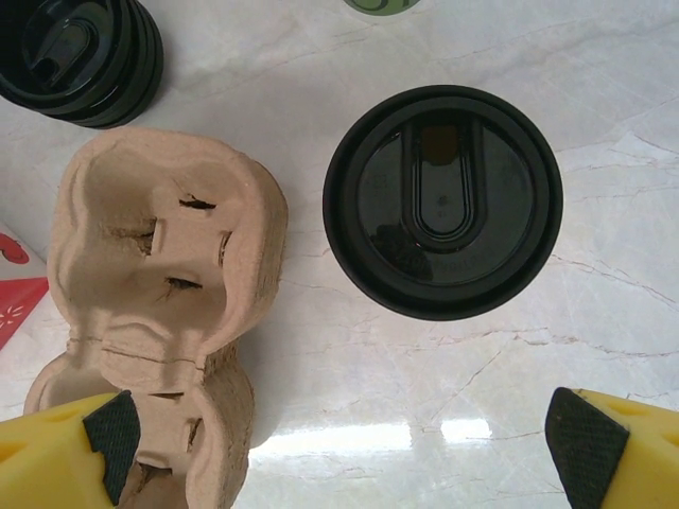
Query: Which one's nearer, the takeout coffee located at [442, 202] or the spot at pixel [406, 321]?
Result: the takeout coffee located at [442, 202]
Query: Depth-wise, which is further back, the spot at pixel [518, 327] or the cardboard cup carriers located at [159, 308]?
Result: the spot at pixel [518, 327]
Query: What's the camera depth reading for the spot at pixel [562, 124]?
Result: approx. 0.255 metres
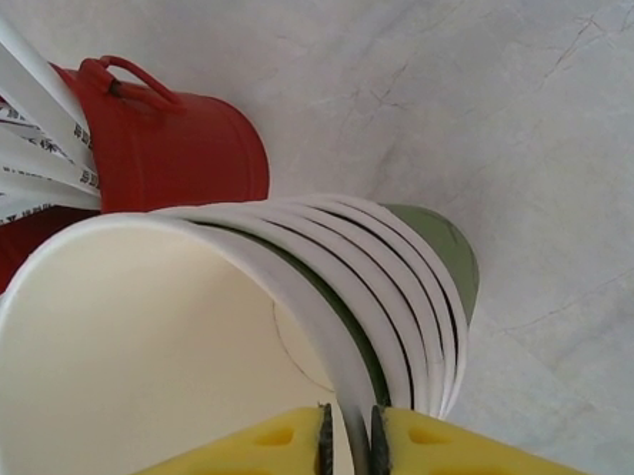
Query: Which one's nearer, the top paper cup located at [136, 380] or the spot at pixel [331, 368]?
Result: the spot at pixel [331, 368]
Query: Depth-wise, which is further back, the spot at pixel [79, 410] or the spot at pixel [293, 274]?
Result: the spot at pixel [79, 410]
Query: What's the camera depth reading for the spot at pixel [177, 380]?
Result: approx. 0.160 metres
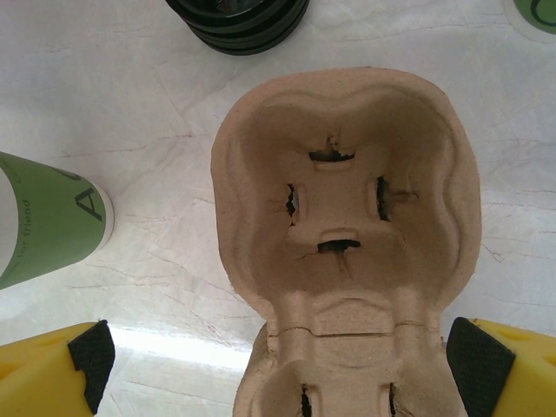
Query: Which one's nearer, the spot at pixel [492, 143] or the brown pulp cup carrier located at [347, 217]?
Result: the brown pulp cup carrier located at [347, 217]
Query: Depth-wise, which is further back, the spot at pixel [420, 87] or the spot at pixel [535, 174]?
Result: the spot at pixel [535, 174]
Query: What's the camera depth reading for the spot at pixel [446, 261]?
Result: approx. 0.137 metres
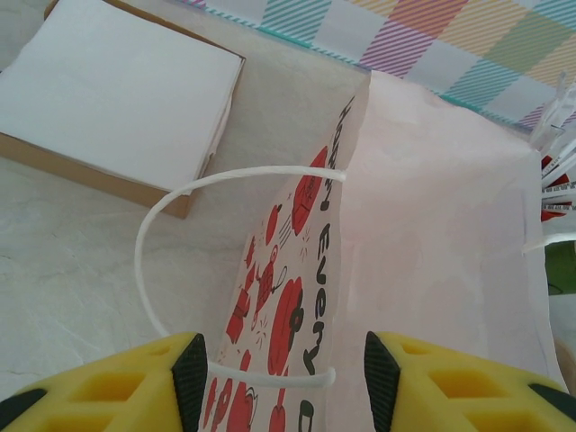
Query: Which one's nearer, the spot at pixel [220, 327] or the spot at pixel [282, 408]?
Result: the spot at pixel [282, 408]
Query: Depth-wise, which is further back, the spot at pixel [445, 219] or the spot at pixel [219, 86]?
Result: the spot at pixel [219, 86]
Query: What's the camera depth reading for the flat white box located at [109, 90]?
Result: approx. 0.358 metres
